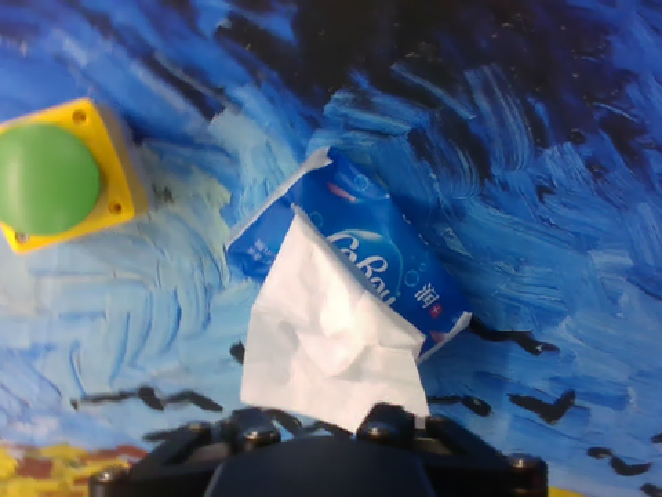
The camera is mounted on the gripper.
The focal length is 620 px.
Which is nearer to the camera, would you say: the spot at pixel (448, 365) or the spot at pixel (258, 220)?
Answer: The spot at pixel (258, 220).
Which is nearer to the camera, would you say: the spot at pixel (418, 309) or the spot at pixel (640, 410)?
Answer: The spot at pixel (418, 309).
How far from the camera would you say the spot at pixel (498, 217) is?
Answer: 423 mm.
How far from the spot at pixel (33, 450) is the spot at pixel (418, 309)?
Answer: 274 mm.
